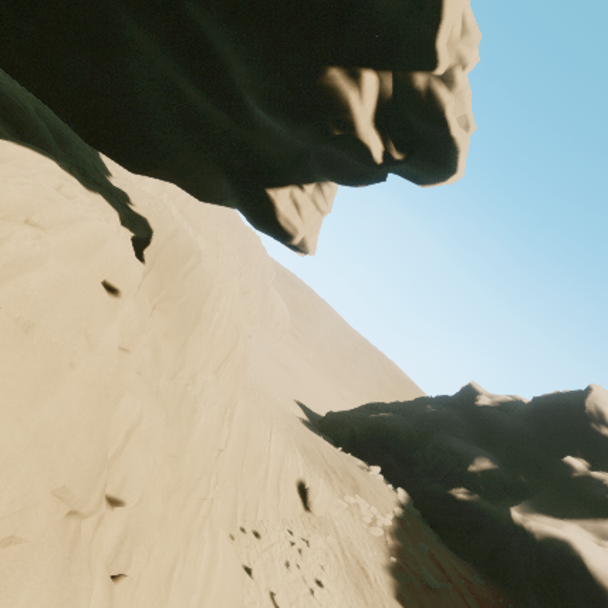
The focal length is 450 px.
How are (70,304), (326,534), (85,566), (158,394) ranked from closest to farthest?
(85,566) → (70,304) → (158,394) → (326,534)

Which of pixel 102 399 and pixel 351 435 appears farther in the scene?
pixel 351 435

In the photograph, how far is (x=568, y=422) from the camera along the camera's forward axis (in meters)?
39.8

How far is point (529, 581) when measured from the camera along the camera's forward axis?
2520cm

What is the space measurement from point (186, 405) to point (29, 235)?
28.2 ft

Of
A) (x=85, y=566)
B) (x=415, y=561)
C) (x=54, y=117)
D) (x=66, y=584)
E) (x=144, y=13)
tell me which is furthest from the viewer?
(x=415, y=561)

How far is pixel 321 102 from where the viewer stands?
29.1ft

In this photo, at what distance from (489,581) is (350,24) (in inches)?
1144

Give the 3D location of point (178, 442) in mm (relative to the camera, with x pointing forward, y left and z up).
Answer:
(12962, 3376, -3719)

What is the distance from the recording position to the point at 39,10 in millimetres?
8781

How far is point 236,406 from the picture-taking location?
21854 millimetres

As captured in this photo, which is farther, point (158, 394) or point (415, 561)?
point (415, 561)

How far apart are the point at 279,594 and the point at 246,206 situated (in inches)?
503

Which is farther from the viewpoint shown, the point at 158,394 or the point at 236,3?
the point at 158,394

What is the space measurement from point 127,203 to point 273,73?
7057 mm

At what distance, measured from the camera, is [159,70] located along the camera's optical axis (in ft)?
31.4

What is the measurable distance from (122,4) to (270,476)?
19.6 meters

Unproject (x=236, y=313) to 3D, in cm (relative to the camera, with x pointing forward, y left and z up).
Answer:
(3007, 430, -50)

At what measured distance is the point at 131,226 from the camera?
12.6 m

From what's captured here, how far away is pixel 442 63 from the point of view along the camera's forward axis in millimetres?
8337

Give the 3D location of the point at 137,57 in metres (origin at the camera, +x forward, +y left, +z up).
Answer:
(9.52, 3.50, 5.23)

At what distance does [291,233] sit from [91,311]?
21.5 ft

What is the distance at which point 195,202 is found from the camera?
34.9m
